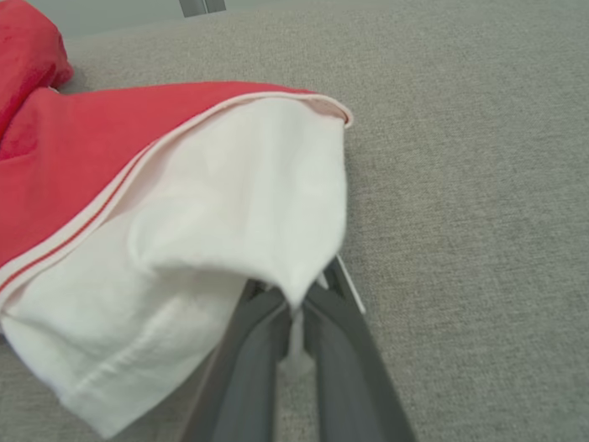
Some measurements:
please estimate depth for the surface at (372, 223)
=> 0.174 m.
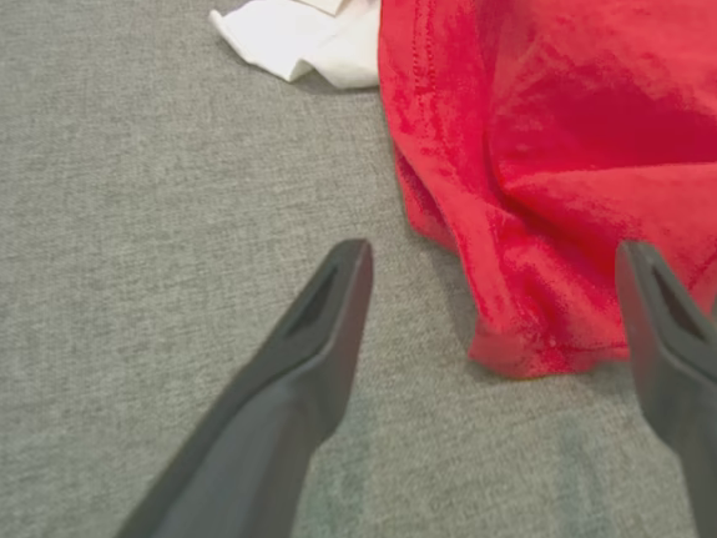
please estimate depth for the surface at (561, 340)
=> 0.139 m.
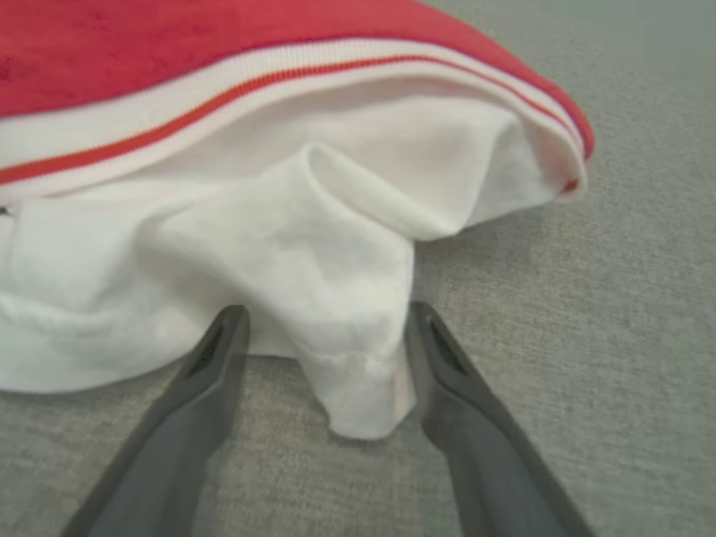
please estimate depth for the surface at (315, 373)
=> 0.092 m.
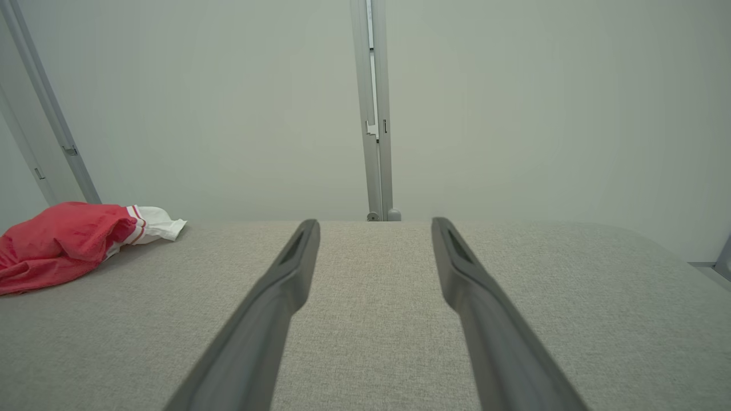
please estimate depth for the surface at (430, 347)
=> 0.253 m.
